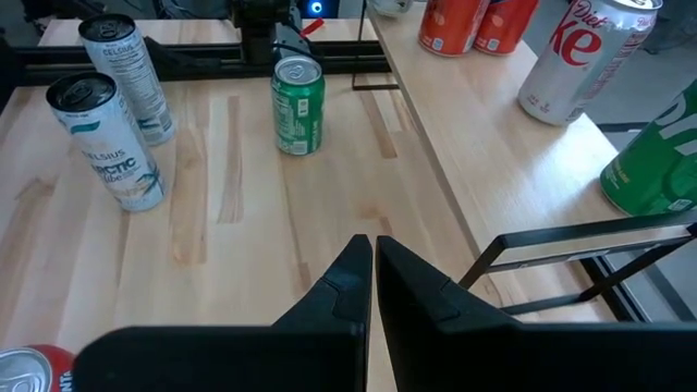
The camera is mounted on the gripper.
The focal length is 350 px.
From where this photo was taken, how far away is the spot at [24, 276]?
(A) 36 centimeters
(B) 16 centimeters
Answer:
A
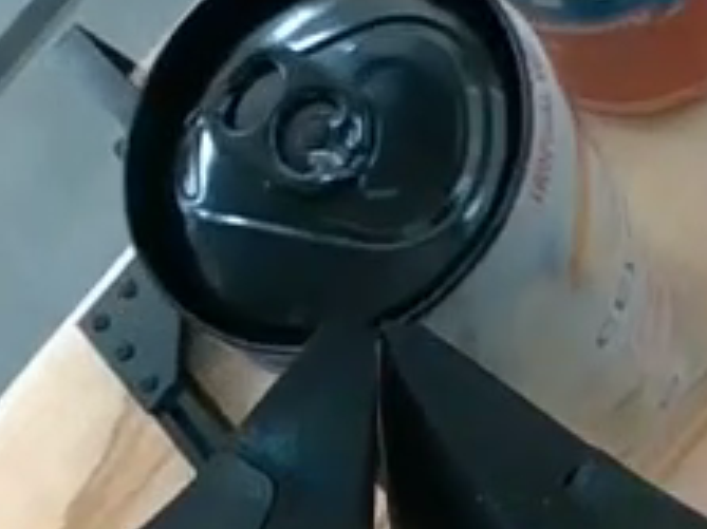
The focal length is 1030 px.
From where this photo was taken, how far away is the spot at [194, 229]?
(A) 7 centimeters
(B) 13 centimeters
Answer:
B
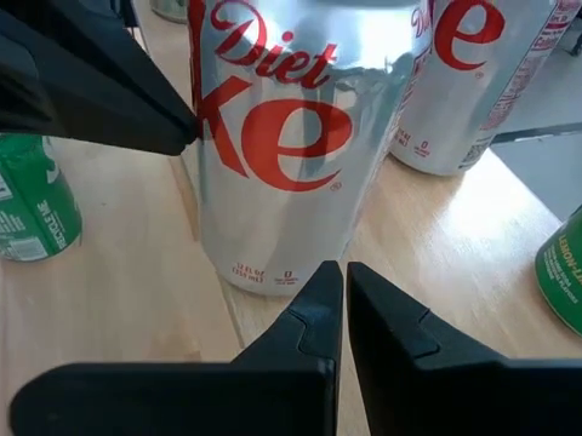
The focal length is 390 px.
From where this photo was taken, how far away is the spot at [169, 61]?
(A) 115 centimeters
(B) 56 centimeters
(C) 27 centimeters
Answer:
C
